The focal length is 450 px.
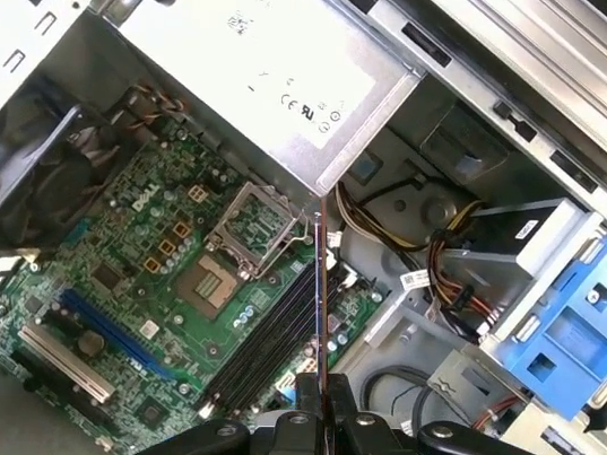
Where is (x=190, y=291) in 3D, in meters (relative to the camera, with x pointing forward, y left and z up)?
(0.354, 0.091, -0.052)

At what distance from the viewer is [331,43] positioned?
0.725 ft

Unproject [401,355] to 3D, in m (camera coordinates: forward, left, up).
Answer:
(0.373, -0.083, -0.108)

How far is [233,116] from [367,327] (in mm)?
223

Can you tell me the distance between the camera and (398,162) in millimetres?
374

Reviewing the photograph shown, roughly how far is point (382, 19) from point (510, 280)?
6.10 inches

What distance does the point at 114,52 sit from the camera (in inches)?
9.84

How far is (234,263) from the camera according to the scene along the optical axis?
1.168ft

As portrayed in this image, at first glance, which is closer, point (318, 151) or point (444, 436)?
point (444, 436)

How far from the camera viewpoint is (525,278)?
23.2 cm

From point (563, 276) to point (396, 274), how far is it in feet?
0.531

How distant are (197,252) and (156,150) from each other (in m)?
0.088

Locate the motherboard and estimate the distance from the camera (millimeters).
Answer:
(144, 280), 355 millimeters

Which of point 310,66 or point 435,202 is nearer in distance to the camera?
point 310,66

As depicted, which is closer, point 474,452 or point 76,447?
point 474,452

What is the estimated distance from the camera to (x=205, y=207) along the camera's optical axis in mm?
357

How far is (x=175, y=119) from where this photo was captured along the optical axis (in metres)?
0.360

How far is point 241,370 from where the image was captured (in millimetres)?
351
